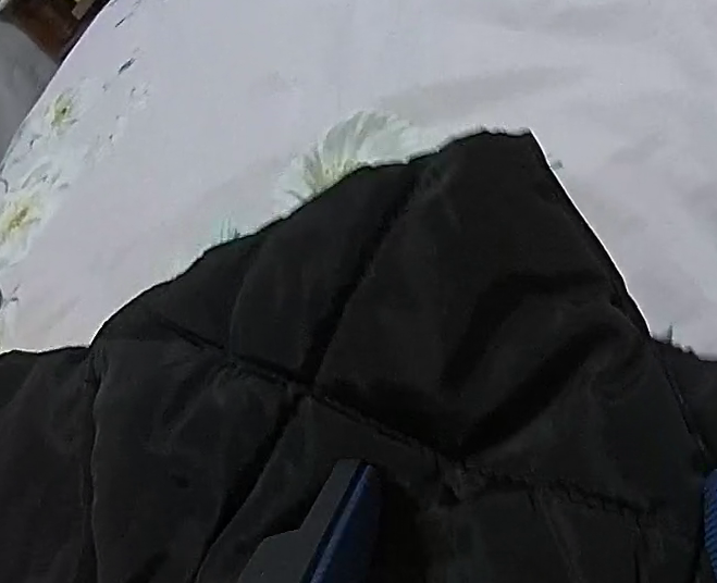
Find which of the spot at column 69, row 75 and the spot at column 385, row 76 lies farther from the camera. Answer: the spot at column 69, row 75
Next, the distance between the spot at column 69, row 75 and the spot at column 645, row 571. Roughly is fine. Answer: ~106 cm
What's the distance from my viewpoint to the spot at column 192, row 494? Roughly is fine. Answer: ~16 cm
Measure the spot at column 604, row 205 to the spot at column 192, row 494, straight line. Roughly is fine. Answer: ~18 cm
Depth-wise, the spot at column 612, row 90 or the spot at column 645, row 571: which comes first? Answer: the spot at column 645, row 571
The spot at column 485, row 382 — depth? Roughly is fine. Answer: ~14 cm
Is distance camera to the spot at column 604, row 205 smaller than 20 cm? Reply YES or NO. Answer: NO
